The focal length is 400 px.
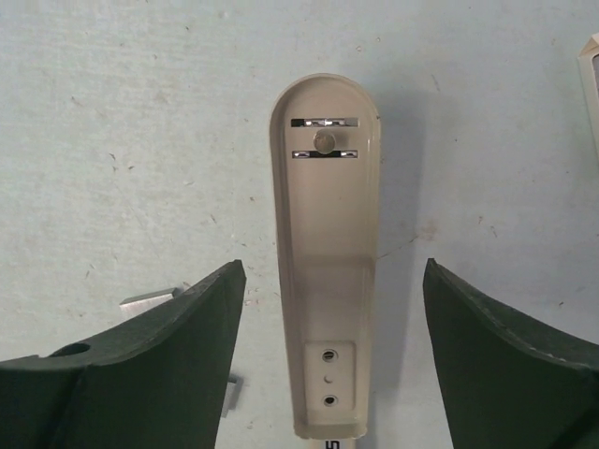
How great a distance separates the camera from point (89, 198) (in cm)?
18.7

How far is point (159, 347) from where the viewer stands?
78 mm

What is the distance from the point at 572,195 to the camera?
16.7 centimetres

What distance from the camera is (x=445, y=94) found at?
0.160m

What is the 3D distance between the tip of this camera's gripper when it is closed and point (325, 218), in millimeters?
19

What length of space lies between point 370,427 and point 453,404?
0.119 m

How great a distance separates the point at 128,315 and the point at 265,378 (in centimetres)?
7.3

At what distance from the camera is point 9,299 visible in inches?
8.11

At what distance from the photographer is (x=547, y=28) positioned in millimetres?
149

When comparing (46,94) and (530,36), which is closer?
(530,36)

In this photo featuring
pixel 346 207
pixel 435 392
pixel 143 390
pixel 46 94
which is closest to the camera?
pixel 143 390

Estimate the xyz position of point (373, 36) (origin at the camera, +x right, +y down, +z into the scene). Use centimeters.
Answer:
(2.9, -7.4, 15.6)

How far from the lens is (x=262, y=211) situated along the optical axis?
0.596 feet

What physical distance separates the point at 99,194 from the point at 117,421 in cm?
14.2

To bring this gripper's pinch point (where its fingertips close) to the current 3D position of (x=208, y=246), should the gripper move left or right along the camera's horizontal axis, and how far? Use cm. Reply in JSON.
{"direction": "left", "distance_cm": 5.4}

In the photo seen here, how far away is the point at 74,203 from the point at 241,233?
0.075 meters

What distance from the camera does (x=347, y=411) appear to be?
16.4cm

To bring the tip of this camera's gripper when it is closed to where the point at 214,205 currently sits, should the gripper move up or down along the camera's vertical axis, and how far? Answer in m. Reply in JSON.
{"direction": "up", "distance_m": 0.025}

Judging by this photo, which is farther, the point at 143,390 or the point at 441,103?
the point at 441,103

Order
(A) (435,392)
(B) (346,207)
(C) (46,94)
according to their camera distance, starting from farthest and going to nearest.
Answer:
(A) (435,392)
(C) (46,94)
(B) (346,207)

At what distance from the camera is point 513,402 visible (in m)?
0.070

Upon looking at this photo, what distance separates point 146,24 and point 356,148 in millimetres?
97

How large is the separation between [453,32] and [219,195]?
0.386 ft

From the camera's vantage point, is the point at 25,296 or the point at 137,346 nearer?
the point at 137,346

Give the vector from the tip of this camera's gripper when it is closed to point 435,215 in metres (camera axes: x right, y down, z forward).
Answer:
(0.048, -0.021, 0.026)

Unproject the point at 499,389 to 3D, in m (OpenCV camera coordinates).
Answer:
(0.040, 0.033, 0.077)

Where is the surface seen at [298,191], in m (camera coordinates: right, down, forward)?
(0.000, -0.012, 0.147)
